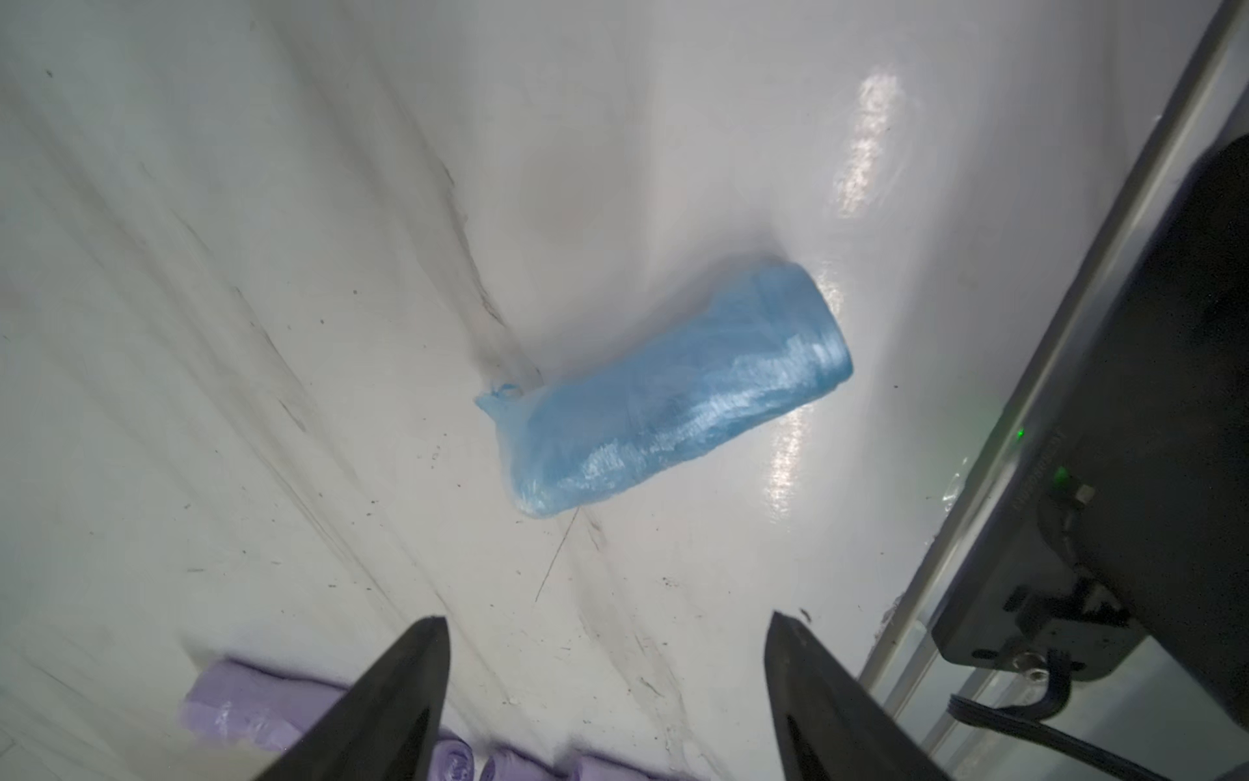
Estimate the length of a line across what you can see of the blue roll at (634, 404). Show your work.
True size ≈ 10.3 cm
Edges: (503, 466), (831, 314)
Size in the image = √((831 - 503)² + (466 - 314)²) = 362 px
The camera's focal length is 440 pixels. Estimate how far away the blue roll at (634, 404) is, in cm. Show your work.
Distance from the camera = focal length × true size / size in the image = 440 × 10.3 / 362 = 12.5 cm
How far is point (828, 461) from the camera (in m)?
0.165
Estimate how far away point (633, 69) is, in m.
0.116
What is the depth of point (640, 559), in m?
0.201
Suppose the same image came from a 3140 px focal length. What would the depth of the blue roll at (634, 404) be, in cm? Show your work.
Distance from the camera = focal length × true size / size in the image = 3140 × 10.3 / 362 = 89.3 cm
